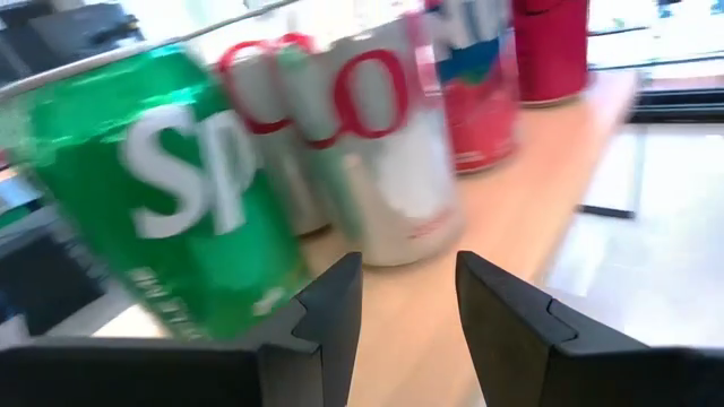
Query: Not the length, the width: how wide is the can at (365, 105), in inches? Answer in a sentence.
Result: The width of the can at (365, 105) is 2.3 in.
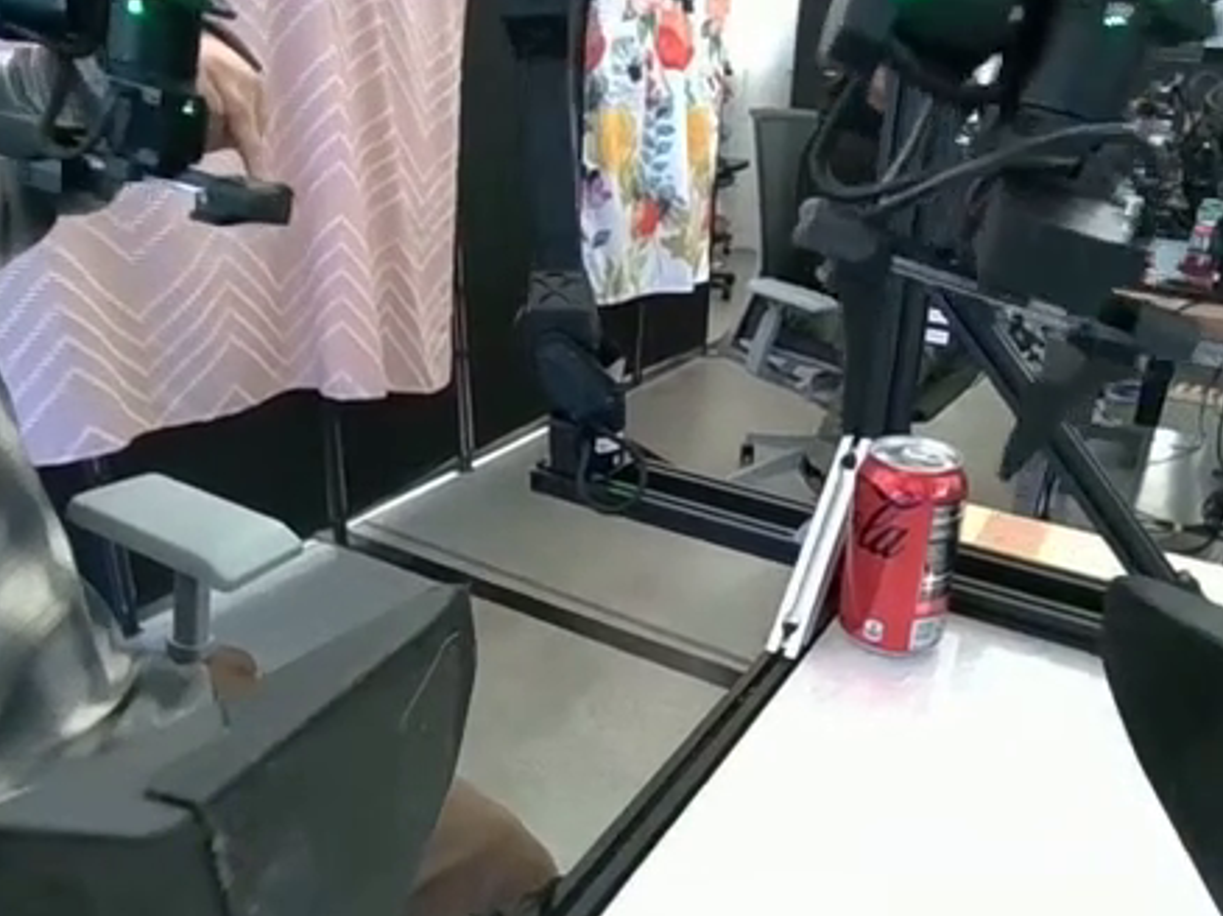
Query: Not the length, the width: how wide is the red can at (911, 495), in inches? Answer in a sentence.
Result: The width of the red can at (911, 495) is 2.5 in.
